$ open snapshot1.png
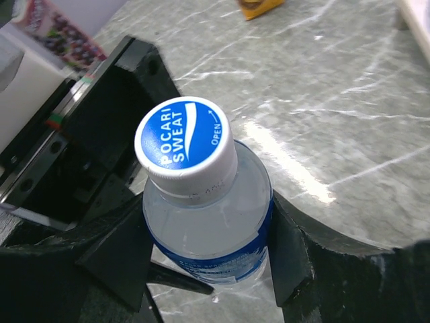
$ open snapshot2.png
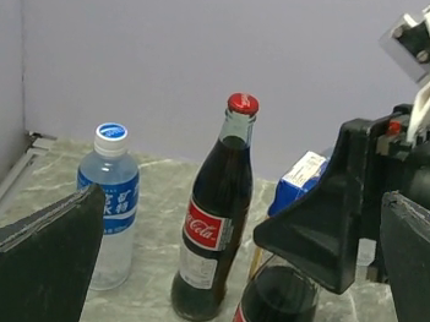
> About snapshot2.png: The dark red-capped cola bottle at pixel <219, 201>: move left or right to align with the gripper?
right
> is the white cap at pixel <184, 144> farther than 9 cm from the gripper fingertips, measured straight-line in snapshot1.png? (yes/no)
no
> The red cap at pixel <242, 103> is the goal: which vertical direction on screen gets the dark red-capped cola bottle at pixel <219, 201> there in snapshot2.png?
up
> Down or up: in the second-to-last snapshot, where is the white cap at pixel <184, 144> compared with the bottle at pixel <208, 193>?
up
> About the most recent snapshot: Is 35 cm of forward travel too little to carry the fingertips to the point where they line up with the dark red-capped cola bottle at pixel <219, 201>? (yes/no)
no
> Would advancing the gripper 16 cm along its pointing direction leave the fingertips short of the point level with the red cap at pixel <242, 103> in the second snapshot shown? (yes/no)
yes
